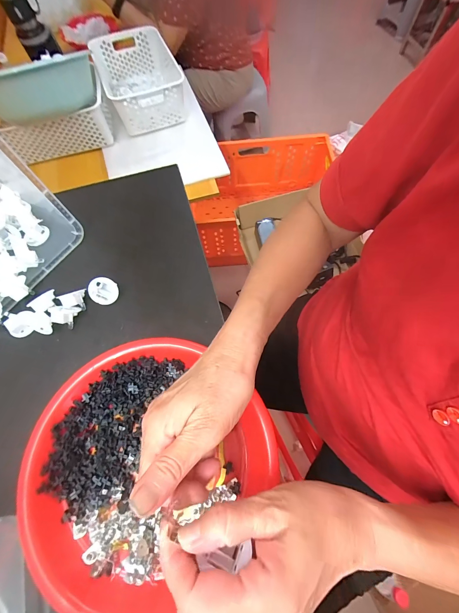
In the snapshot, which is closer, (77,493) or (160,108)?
(77,493)

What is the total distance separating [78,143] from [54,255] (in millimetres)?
594

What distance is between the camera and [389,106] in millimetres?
208

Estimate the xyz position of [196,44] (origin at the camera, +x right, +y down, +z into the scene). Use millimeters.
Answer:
(-122, -967, 1020)

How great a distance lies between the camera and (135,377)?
0.288 m

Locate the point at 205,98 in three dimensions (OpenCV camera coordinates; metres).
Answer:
(-0.095, -0.833, 1.102)

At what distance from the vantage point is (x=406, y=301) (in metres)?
0.219

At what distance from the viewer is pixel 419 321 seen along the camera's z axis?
0.212m

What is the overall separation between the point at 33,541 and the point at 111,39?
3.908 feet

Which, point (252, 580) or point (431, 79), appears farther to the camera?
point (431, 79)

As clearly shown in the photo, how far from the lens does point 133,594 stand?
0.221m

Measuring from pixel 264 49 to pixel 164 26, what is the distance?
1.089 metres

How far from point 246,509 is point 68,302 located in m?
0.289

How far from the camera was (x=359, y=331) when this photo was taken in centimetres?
28.2

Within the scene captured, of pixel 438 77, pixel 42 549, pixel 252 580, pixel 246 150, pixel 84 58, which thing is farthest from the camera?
pixel 246 150

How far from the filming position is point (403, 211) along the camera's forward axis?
203 mm

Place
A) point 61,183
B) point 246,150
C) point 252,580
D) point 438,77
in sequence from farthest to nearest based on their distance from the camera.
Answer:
point 246,150
point 61,183
point 438,77
point 252,580

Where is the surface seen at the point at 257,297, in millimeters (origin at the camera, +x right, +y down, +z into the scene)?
(23, -8, 231)

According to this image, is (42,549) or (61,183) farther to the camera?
(61,183)

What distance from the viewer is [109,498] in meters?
0.251

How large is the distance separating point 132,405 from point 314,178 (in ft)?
4.427

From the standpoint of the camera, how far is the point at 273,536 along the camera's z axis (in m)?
0.156

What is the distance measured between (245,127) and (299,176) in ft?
1.906
